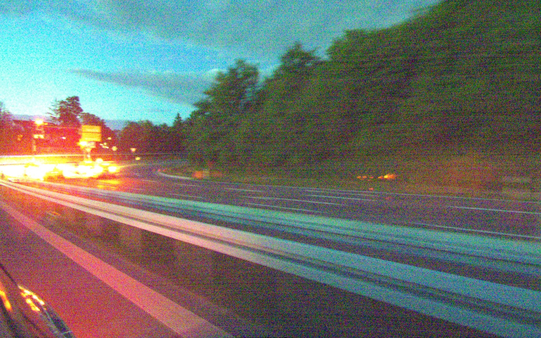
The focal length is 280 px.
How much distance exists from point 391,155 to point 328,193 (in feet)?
29.0

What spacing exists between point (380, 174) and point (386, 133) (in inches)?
130

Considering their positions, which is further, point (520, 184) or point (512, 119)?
point (512, 119)

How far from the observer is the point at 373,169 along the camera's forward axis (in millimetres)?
19461

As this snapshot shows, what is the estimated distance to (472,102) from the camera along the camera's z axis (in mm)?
17142

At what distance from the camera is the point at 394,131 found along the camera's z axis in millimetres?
20487

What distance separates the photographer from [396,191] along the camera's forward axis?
588 inches

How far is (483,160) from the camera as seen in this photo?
52.1 feet

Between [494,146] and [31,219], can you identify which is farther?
[494,146]

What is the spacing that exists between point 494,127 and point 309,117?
12.3 m

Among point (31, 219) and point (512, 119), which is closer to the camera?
point (31, 219)

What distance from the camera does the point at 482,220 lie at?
6842mm

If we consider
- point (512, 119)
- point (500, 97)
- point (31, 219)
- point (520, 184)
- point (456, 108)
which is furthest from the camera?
point (456, 108)

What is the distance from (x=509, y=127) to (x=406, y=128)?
5.30 metres

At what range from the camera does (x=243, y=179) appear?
2675 centimetres

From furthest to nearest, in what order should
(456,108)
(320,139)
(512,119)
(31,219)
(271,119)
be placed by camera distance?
(271,119), (320,139), (456,108), (512,119), (31,219)

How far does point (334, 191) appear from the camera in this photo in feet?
47.8

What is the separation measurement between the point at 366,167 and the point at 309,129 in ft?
22.5

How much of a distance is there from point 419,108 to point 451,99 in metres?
1.79

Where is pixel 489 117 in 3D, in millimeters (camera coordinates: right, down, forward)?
(13533, -2970, 17018)

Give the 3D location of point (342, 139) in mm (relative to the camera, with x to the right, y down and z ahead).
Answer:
(5963, -2215, 22059)

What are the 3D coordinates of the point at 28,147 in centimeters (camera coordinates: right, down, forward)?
(-5297, -439, 6247)

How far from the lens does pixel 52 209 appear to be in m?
10.5
